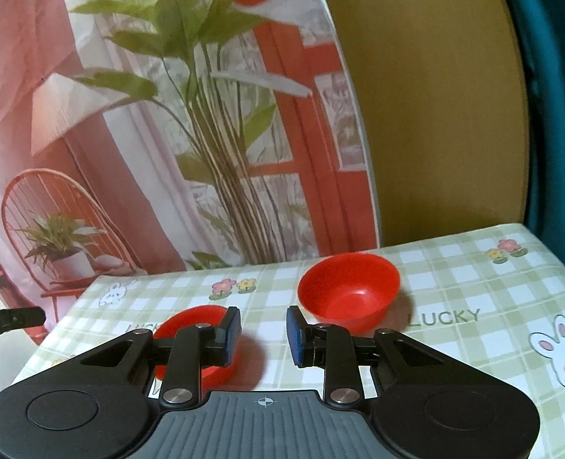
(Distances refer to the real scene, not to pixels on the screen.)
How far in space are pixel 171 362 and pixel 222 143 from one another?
394mm

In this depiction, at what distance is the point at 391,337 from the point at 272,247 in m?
0.44

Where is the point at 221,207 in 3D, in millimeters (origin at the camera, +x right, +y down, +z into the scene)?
(-105, -38, 484)

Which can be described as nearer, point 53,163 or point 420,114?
point 420,114

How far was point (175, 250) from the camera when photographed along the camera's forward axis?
0.56 metres

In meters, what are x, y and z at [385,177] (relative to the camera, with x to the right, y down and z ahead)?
(0.162, -0.082, 0.423)

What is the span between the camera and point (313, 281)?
13.54 inches

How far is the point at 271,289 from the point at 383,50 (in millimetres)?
393

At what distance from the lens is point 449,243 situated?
39.5cm

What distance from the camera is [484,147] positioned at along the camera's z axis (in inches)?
14.26

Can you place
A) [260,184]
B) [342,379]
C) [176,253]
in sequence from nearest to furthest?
[342,379], [260,184], [176,253]

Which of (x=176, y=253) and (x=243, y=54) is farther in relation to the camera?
(x=176, y=253)

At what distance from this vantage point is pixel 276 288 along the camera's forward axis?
1.360 feet

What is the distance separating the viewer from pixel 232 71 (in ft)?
1.18

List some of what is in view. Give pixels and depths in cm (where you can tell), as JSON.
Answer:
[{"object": "teal curtain", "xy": [549, 94]}, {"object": "wooden panel", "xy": [438, 113], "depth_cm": 36.3}]

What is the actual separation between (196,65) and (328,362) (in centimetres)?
42.0

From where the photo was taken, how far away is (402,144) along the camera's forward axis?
39.7 cm

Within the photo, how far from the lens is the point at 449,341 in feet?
0.81
